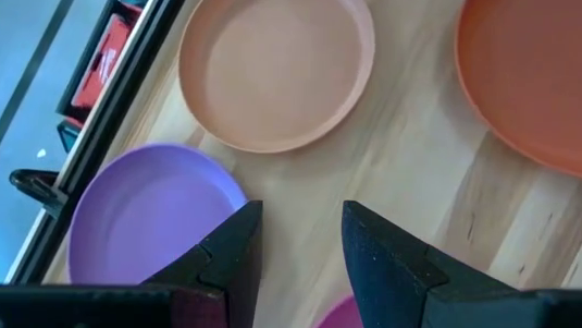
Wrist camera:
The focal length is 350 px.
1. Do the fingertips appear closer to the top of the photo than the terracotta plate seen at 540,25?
no
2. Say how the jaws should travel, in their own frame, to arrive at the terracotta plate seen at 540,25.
7.8 in right, 2.3 in up, 7.7 in forward
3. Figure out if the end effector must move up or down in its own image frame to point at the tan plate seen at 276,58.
up
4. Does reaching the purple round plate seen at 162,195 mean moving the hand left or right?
left
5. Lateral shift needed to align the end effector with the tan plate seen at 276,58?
0.4 in left
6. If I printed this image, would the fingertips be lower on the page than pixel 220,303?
no
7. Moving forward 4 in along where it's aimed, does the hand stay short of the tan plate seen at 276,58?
yes
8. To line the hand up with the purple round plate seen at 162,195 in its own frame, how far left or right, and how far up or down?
4.8 in left, 3.9 in down
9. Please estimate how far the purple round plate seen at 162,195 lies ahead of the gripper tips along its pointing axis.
roughly 8.4 in
